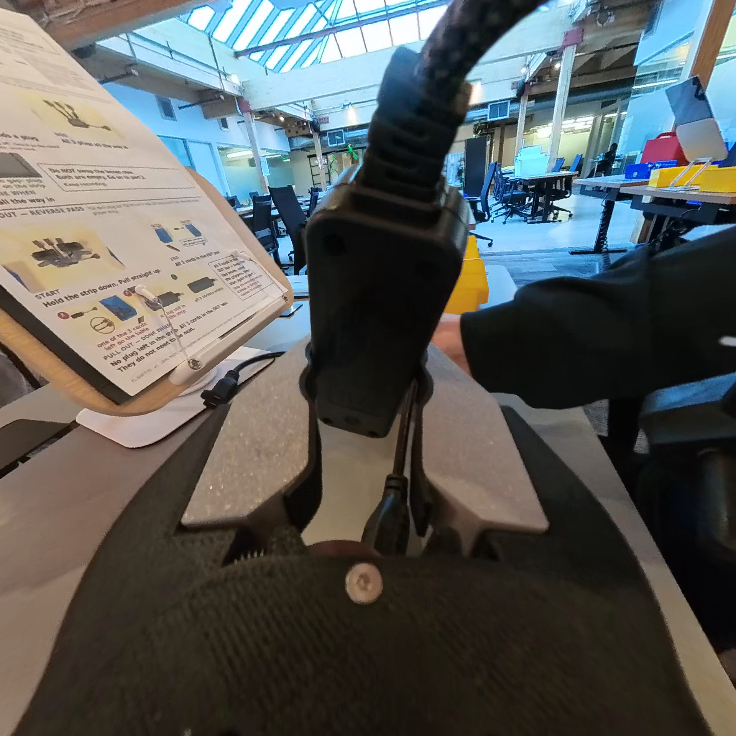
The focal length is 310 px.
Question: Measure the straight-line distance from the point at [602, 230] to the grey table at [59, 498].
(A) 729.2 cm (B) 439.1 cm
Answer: B

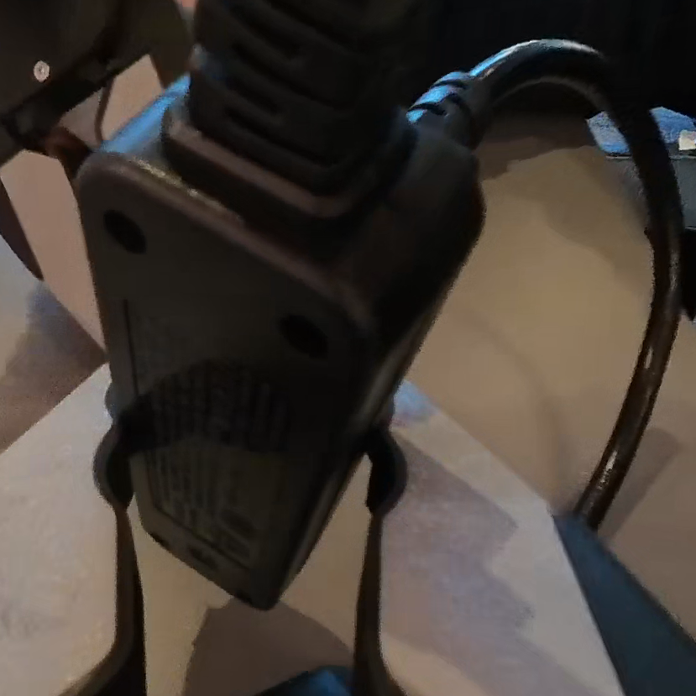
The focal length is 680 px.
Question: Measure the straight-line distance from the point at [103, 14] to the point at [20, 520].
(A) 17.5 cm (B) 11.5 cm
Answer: A

